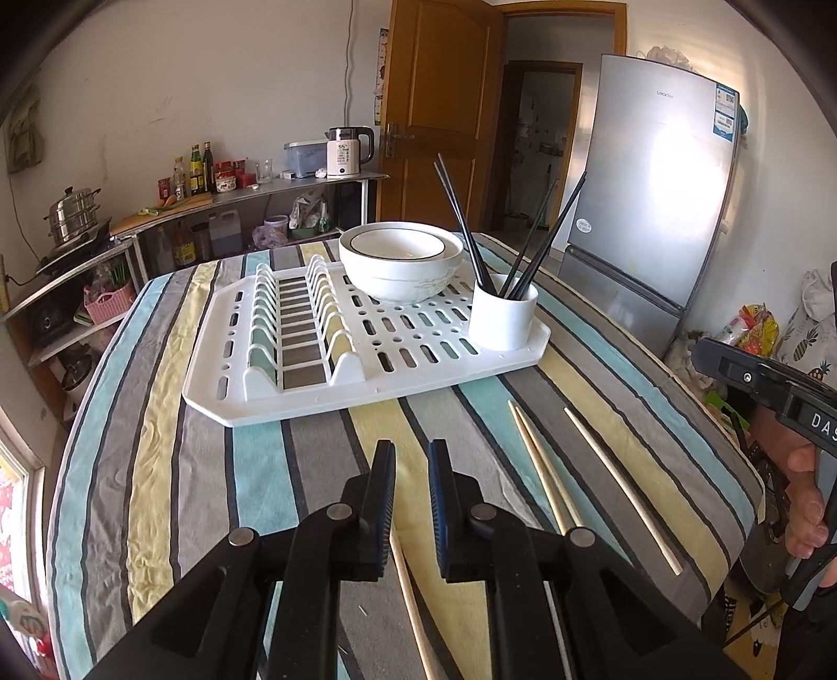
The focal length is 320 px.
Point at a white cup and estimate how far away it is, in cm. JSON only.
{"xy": [498, 324], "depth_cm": 31.5}
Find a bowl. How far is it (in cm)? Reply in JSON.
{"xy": [402, 263], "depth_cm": 32.5}
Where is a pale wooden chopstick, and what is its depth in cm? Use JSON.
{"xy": [637, 503], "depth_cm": 20.6}
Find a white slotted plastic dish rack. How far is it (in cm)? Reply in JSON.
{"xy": [289, 343], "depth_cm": 32.3}
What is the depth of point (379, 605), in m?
0.151
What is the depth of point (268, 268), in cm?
41.5
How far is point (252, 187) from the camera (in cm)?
111.6
